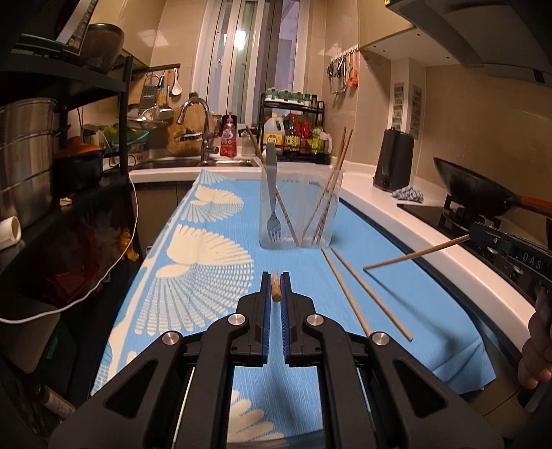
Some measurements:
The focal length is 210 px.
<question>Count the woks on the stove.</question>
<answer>One wok.</answer>
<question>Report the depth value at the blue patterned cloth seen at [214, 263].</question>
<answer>33.2 centimeters.</answer>
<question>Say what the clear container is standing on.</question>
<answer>The clear container is standing on the blue and white patterned tablecloth.</answer>
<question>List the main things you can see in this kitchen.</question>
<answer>There is a table covered with a patterned cloth, a clear container, chopsticks, a fork, a wok on a stove, a black kettle, a sink with a faucet, bottles on a rack and metal pots on a shelf.</answer>
